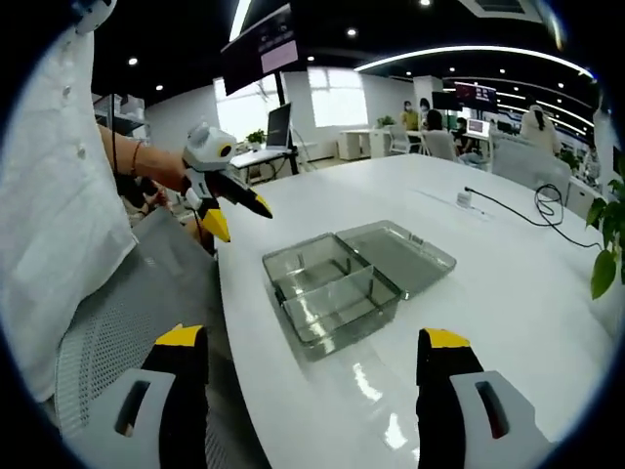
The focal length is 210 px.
| the spot at (x=213, y=139) depth from viewpoint | 25.8 cm. |
| the spot at (x=245, y=290) range from camera | 30.6 cm. |
| depth reading for the spot at (x=265, y=281) | 31.9 cm. |
| lens-to-spot at (x=289, y=188) distance | 74.9 cm. |
| camera depth of the spot at (x=391, y=87) | 484.2 cm. |
